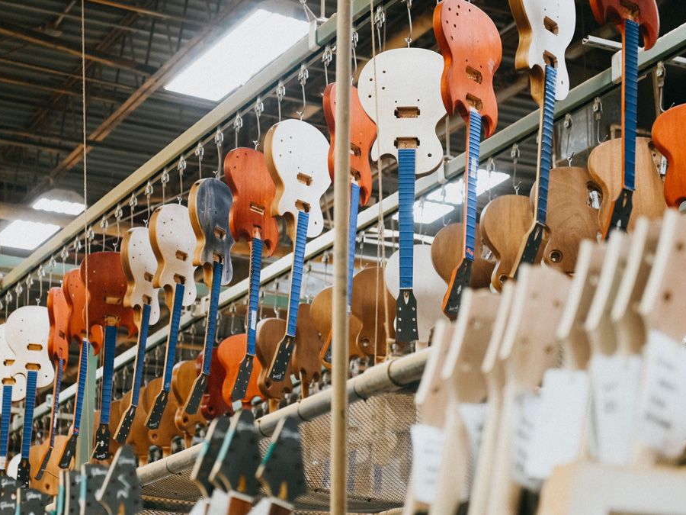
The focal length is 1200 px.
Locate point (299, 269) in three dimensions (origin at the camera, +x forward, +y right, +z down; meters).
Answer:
(3.43, -0.12, 0.03)

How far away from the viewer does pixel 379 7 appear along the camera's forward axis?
351 cm

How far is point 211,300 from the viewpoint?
385 centimetres

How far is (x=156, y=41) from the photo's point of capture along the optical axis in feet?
29.9

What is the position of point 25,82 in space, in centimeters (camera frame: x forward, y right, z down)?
(942, -251, -139)

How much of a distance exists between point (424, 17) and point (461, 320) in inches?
263

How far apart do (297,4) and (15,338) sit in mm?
3203

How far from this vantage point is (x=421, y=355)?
2.33 m

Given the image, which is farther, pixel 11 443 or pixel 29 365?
pixel 11 443

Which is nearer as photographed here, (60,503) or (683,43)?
(60,503)

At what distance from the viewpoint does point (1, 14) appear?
341 inches

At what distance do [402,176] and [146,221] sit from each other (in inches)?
94.4

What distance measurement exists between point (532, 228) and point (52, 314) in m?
3.07

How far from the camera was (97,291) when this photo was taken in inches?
180

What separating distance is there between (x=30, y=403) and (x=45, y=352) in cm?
43

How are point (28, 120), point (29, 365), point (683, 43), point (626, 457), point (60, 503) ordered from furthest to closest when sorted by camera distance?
point (28, 120) > point (29, 365) > point (683, 43) > point (60, 503) > point (626, 457)

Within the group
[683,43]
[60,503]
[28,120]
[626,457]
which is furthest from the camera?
[28,120]

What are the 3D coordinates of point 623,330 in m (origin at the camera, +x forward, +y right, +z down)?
(1.20, 0.28, 0.07)

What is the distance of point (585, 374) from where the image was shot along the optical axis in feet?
4.14

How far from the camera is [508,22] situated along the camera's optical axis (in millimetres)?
8410

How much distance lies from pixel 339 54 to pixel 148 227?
250cm

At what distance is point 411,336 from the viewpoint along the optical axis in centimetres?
281

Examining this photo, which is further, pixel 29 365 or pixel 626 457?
pixel 29 365
